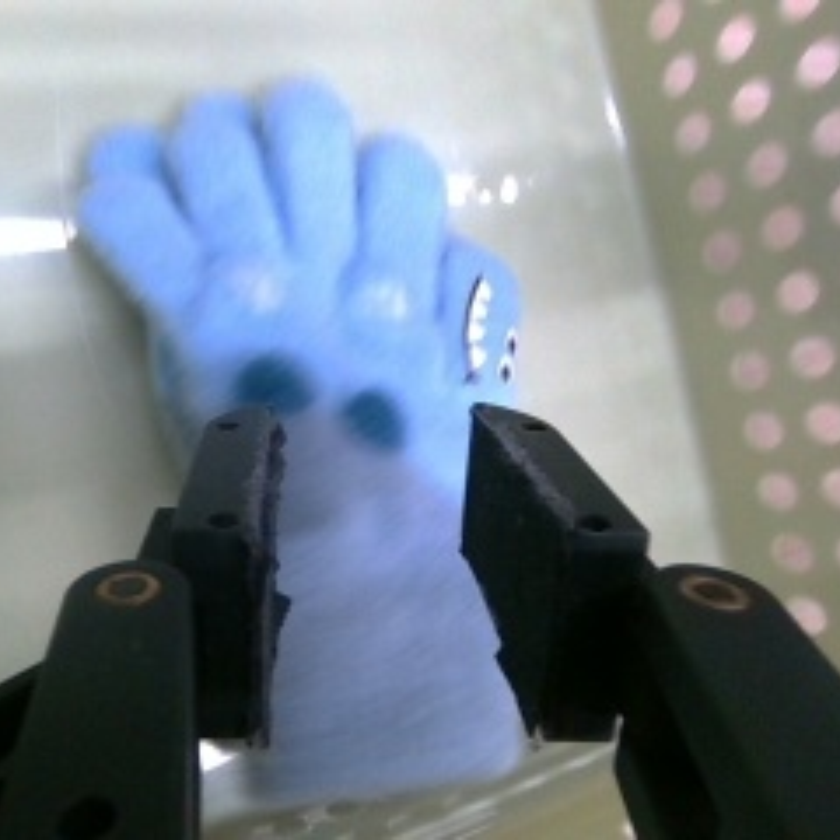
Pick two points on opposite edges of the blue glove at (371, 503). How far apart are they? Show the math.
Real size ≈ 13.6 cm
Opposite edges: (254, 104), (453, 782)
Size in the image = √((453 − 254)² + (782 − 104)²) = 707 px
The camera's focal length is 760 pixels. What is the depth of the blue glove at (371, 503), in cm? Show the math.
Depth = focal length × real size / size in the image = 760 × 13.6 / 707 = 14.6 cm
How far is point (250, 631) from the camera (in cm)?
7.6
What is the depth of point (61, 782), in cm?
4.9
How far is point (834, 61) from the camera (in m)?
0.157
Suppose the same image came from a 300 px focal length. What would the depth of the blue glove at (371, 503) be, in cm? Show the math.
Depth = focal length × real size / size in the image = 300 × 13.6 / 707 = 5.8 cm
